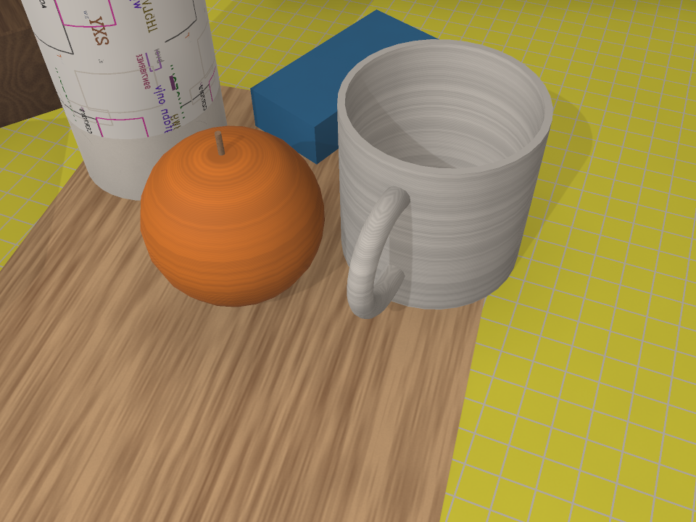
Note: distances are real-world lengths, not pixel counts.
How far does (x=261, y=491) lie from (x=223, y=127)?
0.144 metres

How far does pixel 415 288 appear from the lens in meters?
0.311

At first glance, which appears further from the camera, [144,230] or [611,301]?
[611,301]

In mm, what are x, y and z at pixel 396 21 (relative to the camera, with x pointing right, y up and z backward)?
(28, 138, -421)

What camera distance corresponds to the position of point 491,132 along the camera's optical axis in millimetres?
333

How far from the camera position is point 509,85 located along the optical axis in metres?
0.309

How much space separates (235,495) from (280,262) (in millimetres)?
88

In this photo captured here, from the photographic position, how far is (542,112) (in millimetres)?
286

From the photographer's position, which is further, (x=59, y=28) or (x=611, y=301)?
(x=611, y=301)

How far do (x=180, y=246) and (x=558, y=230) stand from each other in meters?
0.180

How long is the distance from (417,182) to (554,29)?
0.250 meters

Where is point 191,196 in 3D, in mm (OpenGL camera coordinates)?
(-59, 24, -274)

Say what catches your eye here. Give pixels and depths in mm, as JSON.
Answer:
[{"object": "mug", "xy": [438, 208], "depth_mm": 272}]

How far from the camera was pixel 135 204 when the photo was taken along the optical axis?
14.35 inches

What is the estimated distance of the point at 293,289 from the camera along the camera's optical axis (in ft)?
1.079

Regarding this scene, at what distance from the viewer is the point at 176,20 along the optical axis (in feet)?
1.004

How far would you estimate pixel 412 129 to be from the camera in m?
0.345

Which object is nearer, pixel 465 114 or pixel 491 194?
pixel 491 194
